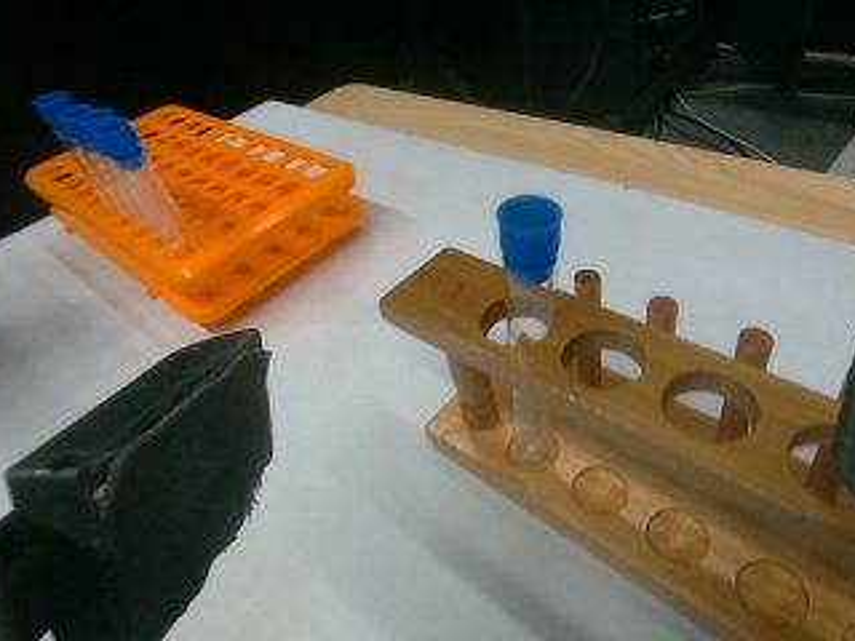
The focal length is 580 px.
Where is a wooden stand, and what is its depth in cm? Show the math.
Position in the image: (701, 530)
Edge pixels: (619, 565), (771, 336)
Apparent span = √((771 − 619)² + (565 − 336)²) = 275 px
Real span ≈ 8.8 cm
Depth = focal length × real span ÷ apparent span = 580 × 8.8 ÷ 275 = 18.6 cm
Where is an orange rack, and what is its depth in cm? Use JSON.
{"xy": [268, 206], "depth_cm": 32.8}
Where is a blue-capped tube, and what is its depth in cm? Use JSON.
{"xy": [527, 215], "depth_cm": 14.3}
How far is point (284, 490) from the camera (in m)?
0.244
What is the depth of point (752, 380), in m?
0.145
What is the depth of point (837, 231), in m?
0.341
